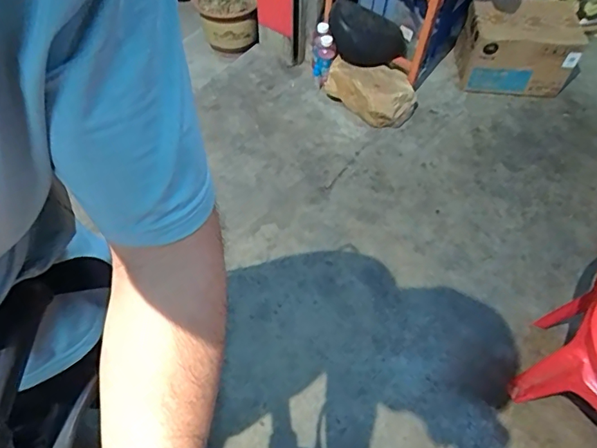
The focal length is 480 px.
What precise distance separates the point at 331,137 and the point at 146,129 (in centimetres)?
156.7

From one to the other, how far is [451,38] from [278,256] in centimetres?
110.8

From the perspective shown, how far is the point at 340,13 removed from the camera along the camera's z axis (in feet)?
5.50

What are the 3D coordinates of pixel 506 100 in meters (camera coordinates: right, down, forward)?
(0.804, -0.479, 1.862)

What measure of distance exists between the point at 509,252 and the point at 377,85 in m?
0.73

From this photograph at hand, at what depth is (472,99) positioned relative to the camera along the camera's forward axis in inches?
76.14

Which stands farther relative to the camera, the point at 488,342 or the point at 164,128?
the point at 488,342

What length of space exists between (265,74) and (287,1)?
299 mm

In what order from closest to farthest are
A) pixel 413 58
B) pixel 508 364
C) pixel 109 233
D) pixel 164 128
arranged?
pixel 164 128, pixel 109 233, pixel 508 364, pixel 413 58

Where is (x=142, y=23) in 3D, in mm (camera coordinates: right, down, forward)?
(-78, -100, 240)

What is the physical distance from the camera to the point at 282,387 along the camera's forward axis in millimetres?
1276

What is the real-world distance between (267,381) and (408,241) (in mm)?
631

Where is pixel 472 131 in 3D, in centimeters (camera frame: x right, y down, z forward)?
(62.3, -33.1, 172.5)

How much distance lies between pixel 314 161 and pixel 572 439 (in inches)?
43.89

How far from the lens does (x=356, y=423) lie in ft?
4.04

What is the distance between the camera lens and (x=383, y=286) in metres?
1.43

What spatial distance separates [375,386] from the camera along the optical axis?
50.30 inches

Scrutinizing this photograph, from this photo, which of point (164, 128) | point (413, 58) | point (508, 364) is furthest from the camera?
point (413, 58)

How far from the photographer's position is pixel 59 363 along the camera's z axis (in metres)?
0.49

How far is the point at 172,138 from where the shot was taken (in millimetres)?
277

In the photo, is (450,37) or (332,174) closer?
(332,174)

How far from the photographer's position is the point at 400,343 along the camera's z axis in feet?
4.51

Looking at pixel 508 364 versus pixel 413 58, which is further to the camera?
pixel 413 58
